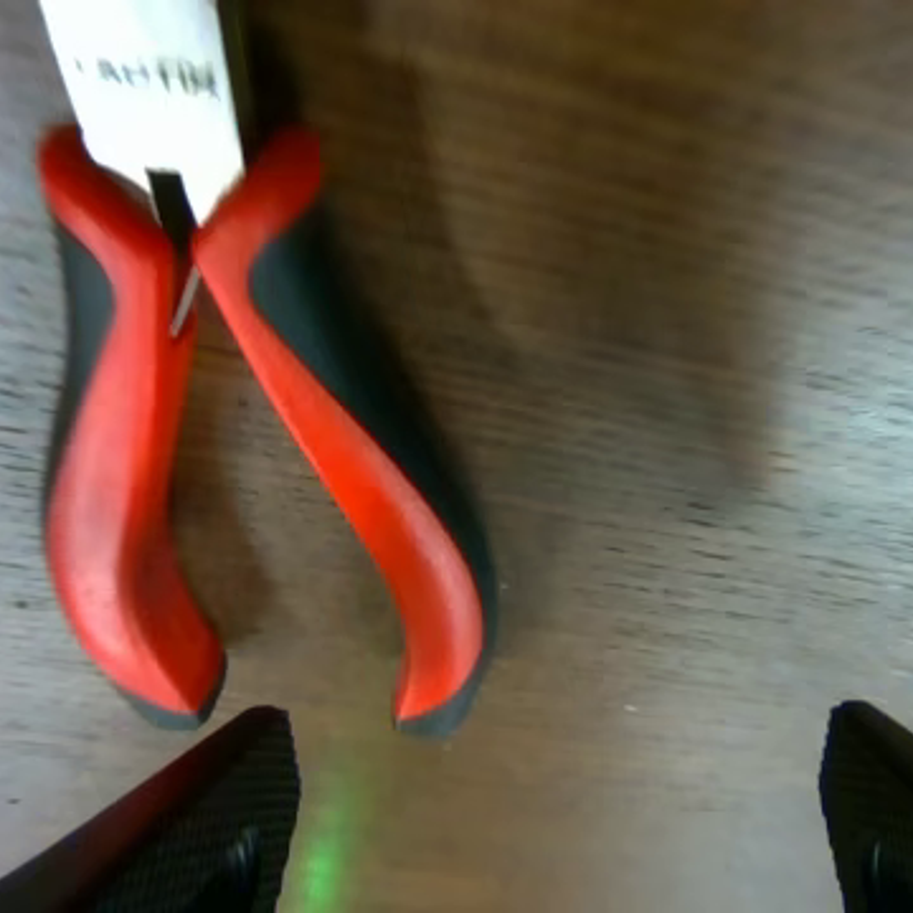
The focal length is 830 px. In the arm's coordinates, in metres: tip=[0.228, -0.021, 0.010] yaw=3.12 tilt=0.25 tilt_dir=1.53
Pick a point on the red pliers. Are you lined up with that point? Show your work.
Red pliers: pixel (313, 346)
Spot straight below the gripper: (559, 595)
Error right in the image ≈ -0.021 m
Error up in the image ≈ 0.048 m
Image right, in the arm's axes = (cos(yaw), sin(yaw)) = (cos(3.12), sin(3.12)) = (-1.000, 0.022)
Image up, in the arm's axes = (-sin(yaw), cos(yaw)) = (-0.022, -1.000)
Move = error right · image right + error up · image up = -0.021 · (-1.000, 0.022) + 0.048 · (-0.022, -1.000) = (0.020, -0.048) m
Goal = tip + move = (0.228, -0.021) + (0.020, -0.048) = (0.248, -0.069) m
Length of the move = √(0.020² + (-0.048)²) = 0.052 m
Lined up (within 0.02 m)? 0.052 ≥ 0.02, so no
